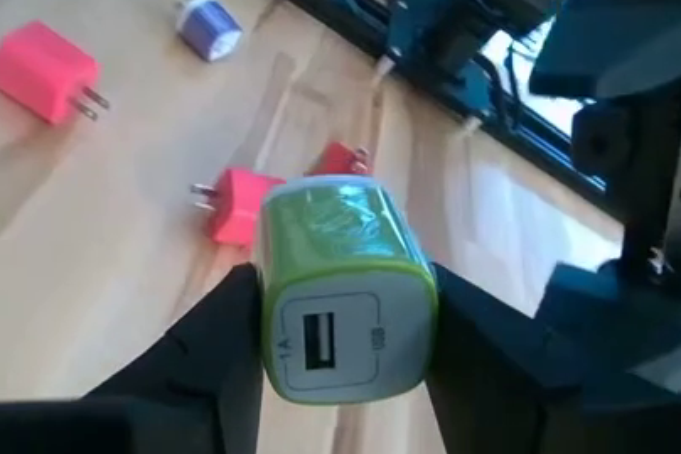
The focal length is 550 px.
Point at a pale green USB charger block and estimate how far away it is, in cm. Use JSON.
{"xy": [348, 284], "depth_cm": 8.4}
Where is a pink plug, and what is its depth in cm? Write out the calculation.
Location: (44, 70)
Edge pixels: (31, 110), (74, 45)
Size in pixels = √((74 - 31)² + (110 - 45)²) = 78 px
Physical size ≈ 4.0 cm
Distance = focal length × physical size / size in pixels = 550 × 4.0 / 78 = 28.2 cm
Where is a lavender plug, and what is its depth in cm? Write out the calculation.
Location: (203, 24)
Edge pixels: (182, 1), (232, 51)
Size in pixels = √((232 - 182)² + (51 - 1)²) = 71 px
Physical size ≈ 4.8 cm
Distance = focal length × physical size / size in pixels = 550 × 4.8 / 71 = 37.2 cm
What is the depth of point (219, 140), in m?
0.35
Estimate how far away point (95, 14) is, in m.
0.36
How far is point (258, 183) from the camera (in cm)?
29.7
